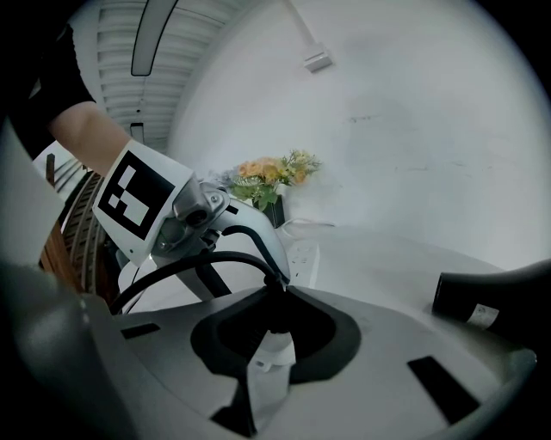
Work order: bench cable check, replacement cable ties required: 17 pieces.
Question: How far is the long white plastic power strip near (304,255) to point (170,174)? Roughly is fine.
Answer: 21 centimeters.

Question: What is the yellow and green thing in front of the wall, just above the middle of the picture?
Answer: A bunch of flowers

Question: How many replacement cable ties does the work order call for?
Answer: The work order calls for 17 pieces.

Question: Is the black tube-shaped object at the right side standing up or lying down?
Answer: Lying on its side

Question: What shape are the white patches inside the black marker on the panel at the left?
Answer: Squares

